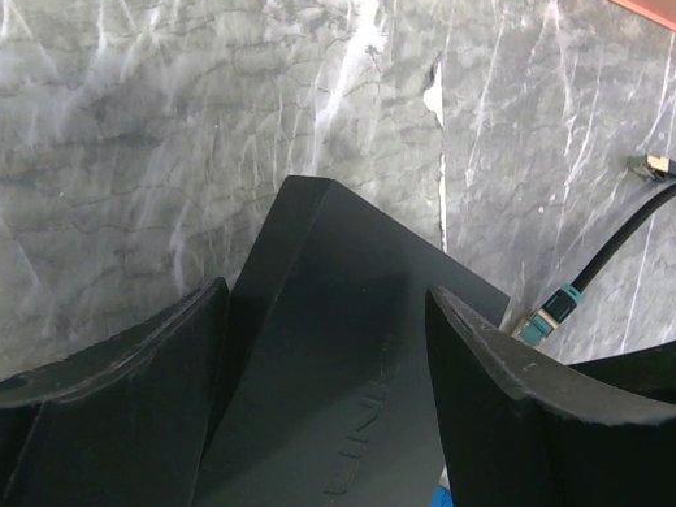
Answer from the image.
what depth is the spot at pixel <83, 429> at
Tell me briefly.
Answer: The depth at the spot at pixel <83, 429> is 7.0cm.
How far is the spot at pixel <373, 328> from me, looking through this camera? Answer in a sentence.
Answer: The camera is separated from the spot at pixel <373, 328> by 15.8cm.
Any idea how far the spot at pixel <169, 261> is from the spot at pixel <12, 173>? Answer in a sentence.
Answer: Measured point to point, the spot at pixel <169, 261> and the spot at pixel <12, 173> are 4.4cm apart.
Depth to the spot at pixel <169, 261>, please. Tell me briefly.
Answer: The spot at pixel <169, 261> is at a depth of 14.5cm.
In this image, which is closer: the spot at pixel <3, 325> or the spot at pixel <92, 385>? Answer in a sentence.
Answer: Between the spot at pixel <3, 325> and the spot at pixel <92, 385>, the one that comes first in depth is the spot at pixel <92, 385>.
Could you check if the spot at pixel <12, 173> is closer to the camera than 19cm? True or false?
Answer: True
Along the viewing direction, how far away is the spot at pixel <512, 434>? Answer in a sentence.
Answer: Relative to the camera, the spot at pixel <512, 434> sits at a depth of 7.1cm.
